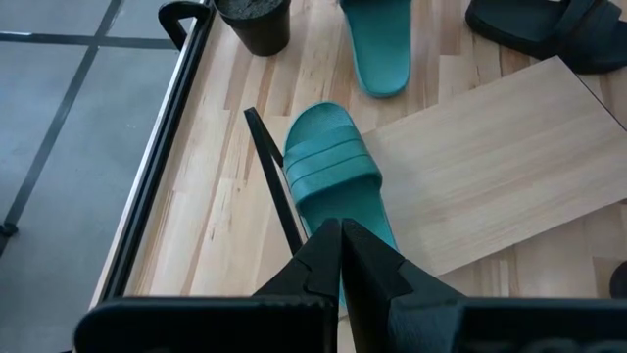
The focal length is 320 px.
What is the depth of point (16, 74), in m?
1.885
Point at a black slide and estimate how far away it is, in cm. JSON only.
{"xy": [573, 29], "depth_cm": 43.0}
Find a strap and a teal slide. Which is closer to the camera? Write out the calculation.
Strap: pixel (329, 161), depth ≈ 34.7 cm
Teal slide: pixel (377, 18), depth ≈ 50.6 cm
Compare the depths: 34.7 < 50.6
Closer to the camera: strap
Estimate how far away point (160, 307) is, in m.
0.034
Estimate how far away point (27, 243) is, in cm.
146.7
